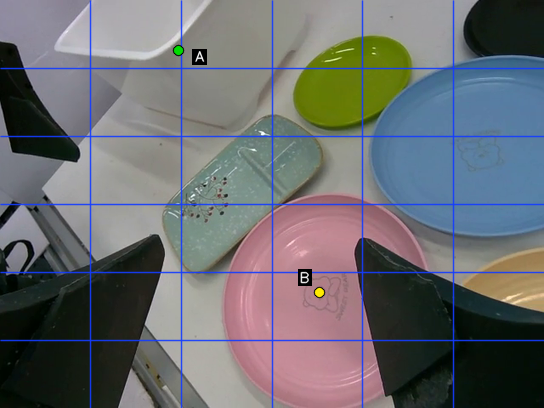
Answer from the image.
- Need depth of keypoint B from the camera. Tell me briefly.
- Depth: 0.325m.
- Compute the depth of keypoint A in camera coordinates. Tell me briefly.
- Somewhere near 0.355m.
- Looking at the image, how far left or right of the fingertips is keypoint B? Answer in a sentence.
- It's 0.052m right.
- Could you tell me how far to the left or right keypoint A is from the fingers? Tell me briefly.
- Just about 0.096m left.
